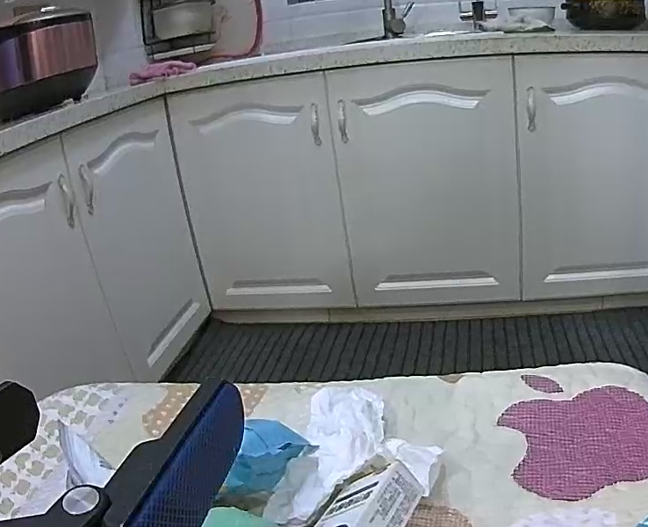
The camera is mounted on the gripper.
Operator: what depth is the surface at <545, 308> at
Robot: The surface at <545, 308> lies at roughly 139.3 cm from the camera.
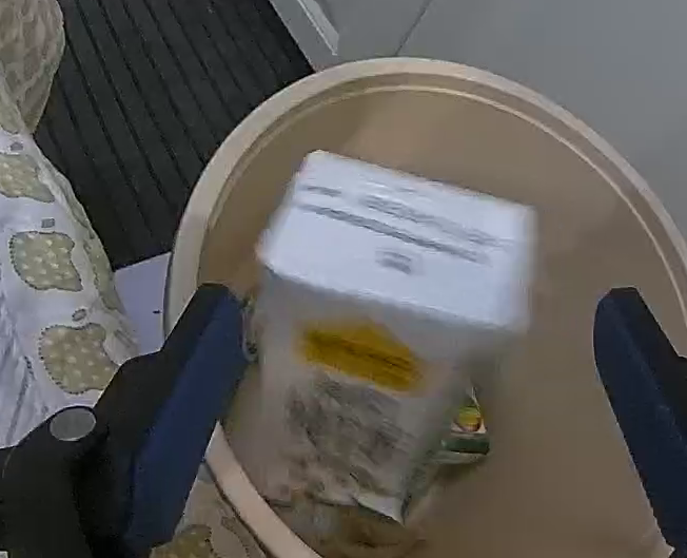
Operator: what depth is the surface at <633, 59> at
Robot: The surface at <633, 59> lies at roughly 42.7 cm from the camera.
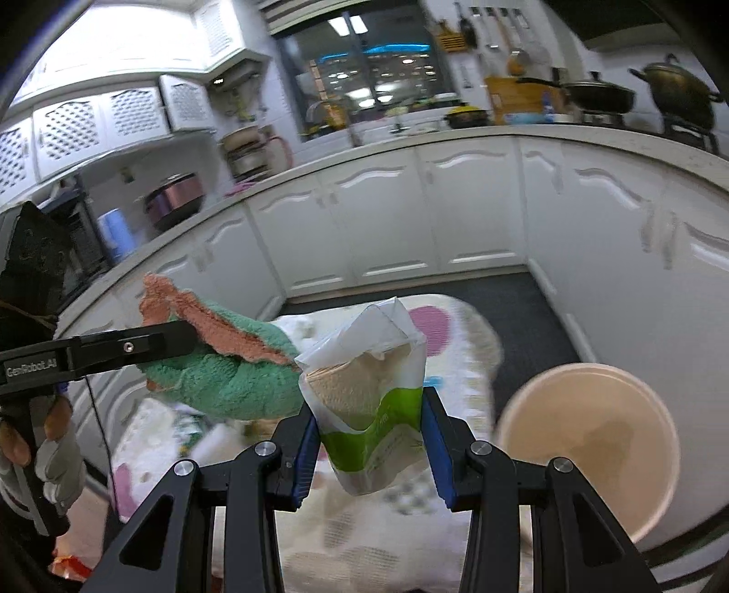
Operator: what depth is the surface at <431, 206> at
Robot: The surface at <431, 206> lies at roughly 118.4 cm from the camera.
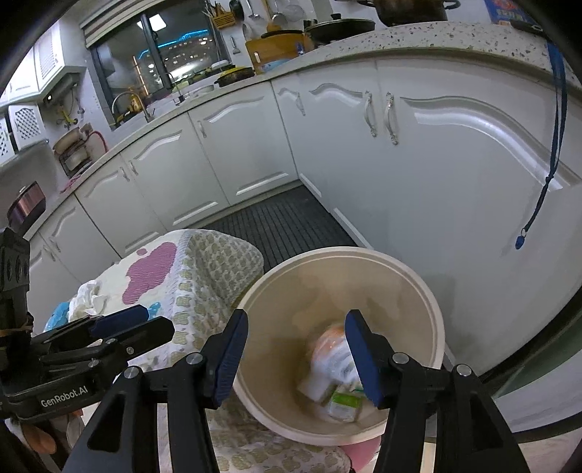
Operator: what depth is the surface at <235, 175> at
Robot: The surface at <235, 175> lies at roughly 122.4 cm from the camera.
